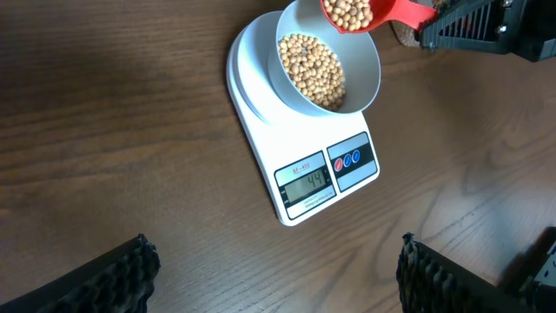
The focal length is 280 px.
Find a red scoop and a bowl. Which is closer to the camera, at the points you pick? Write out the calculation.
Red scoop: pixel (412, 14), depth ≈ 23.5 cm
Bowl: pixel (301, 21), depth ≈ 29.6 cm
Compare the depths: 23.5 < 29.6
Answer: red scoop
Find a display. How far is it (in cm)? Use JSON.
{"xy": [311, 182], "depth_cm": 31.2}
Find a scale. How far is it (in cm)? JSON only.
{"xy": [315, 156], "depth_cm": 31.7}
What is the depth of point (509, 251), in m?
0.487
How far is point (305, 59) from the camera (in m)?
0.299
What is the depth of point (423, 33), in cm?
24.0
